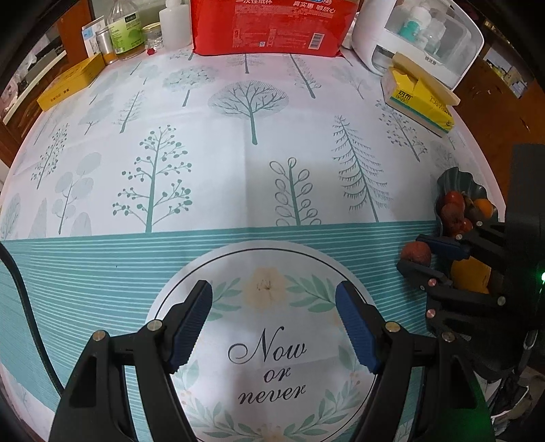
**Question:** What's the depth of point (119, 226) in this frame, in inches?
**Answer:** 5.9

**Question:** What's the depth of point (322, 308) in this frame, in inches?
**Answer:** 5.9

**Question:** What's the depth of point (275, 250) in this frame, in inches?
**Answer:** 6.4

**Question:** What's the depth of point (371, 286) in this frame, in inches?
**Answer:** 6.3

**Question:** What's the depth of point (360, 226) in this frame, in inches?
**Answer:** 7.0

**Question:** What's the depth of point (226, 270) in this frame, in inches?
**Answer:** 6.0

